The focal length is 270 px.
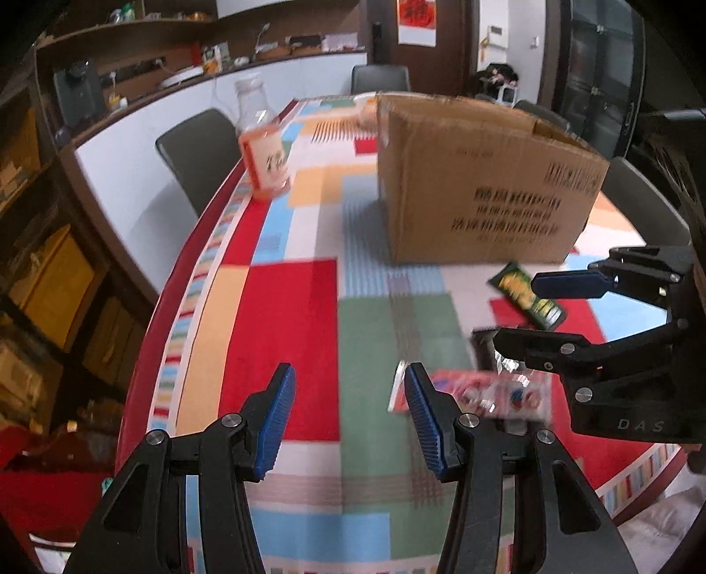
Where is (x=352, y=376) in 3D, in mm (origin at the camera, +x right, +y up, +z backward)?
(2, -60, -209)

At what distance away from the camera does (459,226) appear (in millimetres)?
231

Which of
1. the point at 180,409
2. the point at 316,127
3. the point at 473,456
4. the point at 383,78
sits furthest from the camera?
the point at 383,78

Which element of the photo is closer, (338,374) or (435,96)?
(338,374)

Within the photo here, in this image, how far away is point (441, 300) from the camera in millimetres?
249

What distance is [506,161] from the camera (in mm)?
174

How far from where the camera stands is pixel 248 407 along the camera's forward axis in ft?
0.274

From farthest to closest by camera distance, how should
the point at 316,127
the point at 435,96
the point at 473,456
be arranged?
the point at 435,96
the point at 316,127
the point at 473,456

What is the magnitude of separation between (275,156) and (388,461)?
383 mm

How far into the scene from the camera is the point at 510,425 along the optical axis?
0.157m

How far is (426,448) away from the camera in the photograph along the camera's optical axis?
0.079 meters

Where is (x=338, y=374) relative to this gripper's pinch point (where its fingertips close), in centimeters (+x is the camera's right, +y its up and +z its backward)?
(-0.9, -2.4, -8.0)

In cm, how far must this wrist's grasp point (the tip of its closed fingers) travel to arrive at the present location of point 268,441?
6.3

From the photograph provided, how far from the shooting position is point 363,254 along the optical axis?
0.964 feet

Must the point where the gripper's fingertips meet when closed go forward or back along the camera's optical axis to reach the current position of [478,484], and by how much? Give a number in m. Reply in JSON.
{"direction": "back", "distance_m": 0.081}

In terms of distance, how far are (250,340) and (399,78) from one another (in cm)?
183.9

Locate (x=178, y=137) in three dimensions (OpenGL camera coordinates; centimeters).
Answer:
(-51.1, 48.4, -57.9)

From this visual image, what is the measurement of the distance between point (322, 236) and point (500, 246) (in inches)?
7.98

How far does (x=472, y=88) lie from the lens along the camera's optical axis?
1.661 meters

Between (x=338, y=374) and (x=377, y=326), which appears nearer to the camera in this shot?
(x=338, y=374)

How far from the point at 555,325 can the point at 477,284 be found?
0.095 metres

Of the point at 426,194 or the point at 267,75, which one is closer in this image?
the point at 426,194

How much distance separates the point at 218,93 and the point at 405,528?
1.838 metres

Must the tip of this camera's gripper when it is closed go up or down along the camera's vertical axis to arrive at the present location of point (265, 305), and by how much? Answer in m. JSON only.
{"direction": "up", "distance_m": 0.030}

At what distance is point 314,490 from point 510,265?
29.2 centimetres

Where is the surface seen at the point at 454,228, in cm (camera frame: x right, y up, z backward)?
(9.7, 6.7, -23.3)

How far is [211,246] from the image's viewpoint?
31.8 centimetres
